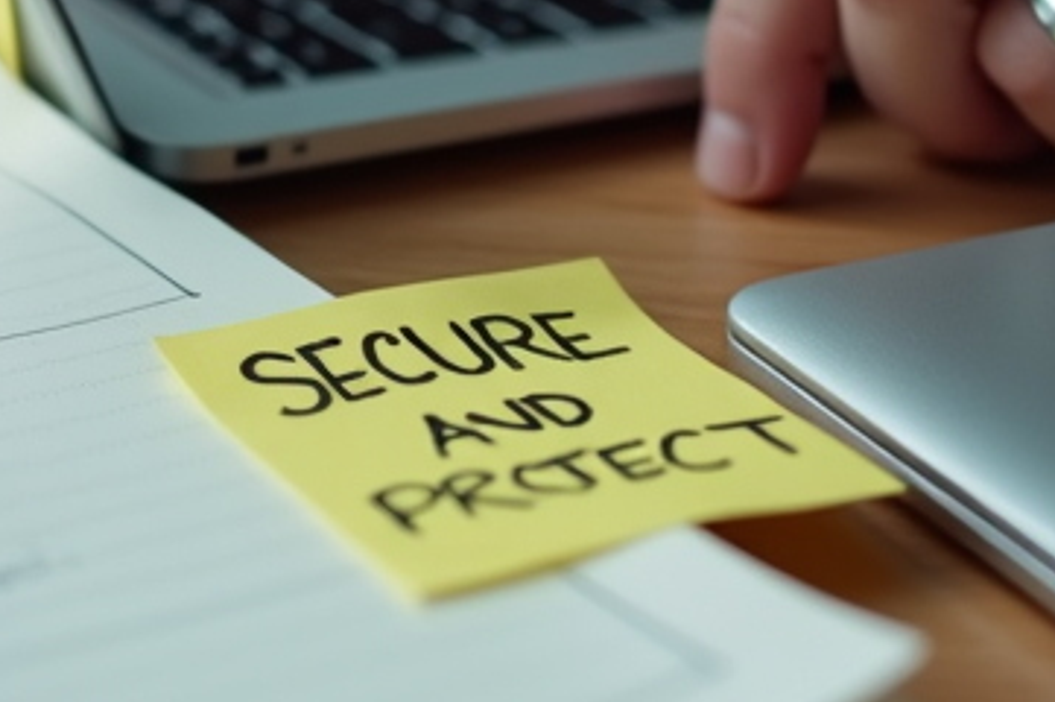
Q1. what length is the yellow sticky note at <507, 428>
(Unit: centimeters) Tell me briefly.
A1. My estimate is 8.8 cm.

